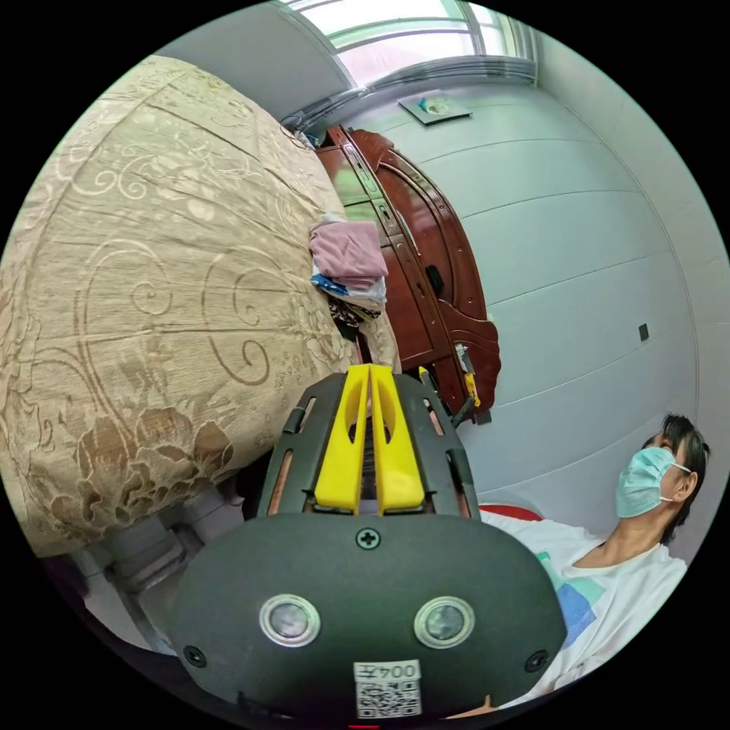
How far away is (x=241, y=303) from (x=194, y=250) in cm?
14.1

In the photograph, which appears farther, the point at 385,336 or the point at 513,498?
the point at 513,498

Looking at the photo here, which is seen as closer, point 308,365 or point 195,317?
point 195,317

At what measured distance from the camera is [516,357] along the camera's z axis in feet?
3.818

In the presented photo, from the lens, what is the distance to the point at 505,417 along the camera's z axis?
125.7 cm

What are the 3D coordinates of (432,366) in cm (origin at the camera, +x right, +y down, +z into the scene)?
(35.7, -2.6, 113.6)

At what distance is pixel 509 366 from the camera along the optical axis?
119.1cm

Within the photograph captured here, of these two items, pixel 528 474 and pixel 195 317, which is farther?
pixel 528 474

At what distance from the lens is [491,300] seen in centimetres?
116.6

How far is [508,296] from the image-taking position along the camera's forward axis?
112.0cm

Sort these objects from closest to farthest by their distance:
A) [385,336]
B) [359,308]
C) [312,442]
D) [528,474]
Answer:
1. [312,442]
2. [359,308]
3. [385,336]
4. [528,474]

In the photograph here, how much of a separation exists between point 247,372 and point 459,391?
1.070m

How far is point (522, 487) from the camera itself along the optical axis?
4.074 feet

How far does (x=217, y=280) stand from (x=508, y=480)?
1.927m

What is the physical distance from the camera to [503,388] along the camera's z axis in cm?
122.9

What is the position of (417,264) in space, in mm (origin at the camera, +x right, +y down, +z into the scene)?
(281, -599, 1096)

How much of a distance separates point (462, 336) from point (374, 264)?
70.8 centimetres

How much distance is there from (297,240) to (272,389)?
0.591 m

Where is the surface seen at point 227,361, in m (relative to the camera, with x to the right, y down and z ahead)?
(-0.224, -0.016, 0.304)

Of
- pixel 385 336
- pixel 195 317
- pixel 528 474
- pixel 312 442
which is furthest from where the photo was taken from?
pixel 528 474

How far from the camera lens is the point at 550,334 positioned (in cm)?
105.2

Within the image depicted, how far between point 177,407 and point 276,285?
1.287 feet

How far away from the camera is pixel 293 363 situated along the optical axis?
0.462m
